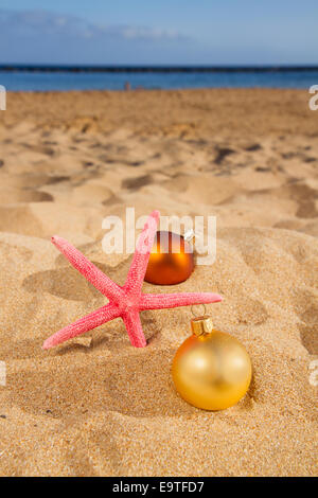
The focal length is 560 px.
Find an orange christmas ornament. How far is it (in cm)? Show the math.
Pixel: (170, 260)
Edge pixels: (162, 284), (177, 234)
Span in pixels = sqrt((177 - 162)**2 + (284 - 234)**2) = 52 px
Physical span ~ 4.8 cm
Depth = focal length * physical span / span in pixels = 560 * 4.8 / 52 = 51.7 cm
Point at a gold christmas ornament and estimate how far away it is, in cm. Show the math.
Pixel: (211, 368)
Edge pixels: (197, 317), (223, 409)
Span in pixels = sqrt((223 - 197)**2 + (409 - 317)**2) = 96 px
Physical span ~ 7.1 cm
Depth = focal length * physical span / span in pixels = 560 * 7.1 / 96 = 41.4 cm
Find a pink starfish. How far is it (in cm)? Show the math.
Pixel: (126, 294)
Edge pixels: (46, 340), (219, 296)
Span in pixels = sqrt((219 - 46)**2 + (340 - 296)**2) = 179 px
Physical span ~ 14.8 cm
Depth = focal length * physical span / span in pixels = 560 * 14.8 / 179 = 46.3 cm
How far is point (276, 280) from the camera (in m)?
0.57
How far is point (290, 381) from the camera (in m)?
0.45
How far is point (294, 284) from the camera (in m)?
0.56
